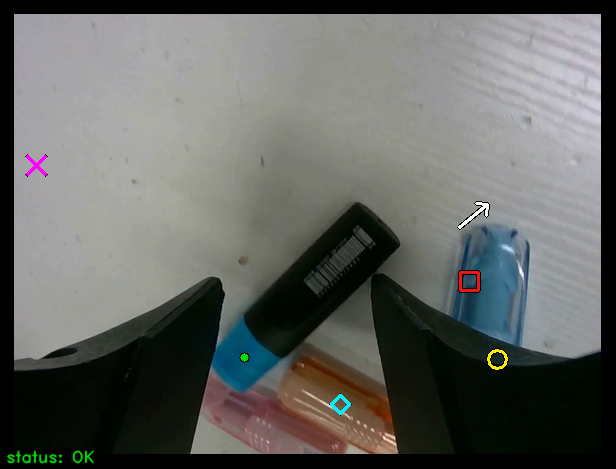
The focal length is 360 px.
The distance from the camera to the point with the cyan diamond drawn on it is 6 inches.
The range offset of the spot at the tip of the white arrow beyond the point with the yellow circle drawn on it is 3 inches.
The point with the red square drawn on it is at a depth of 5 inches.
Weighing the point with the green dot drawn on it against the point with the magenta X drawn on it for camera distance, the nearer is the point with the green dot drawn on it.
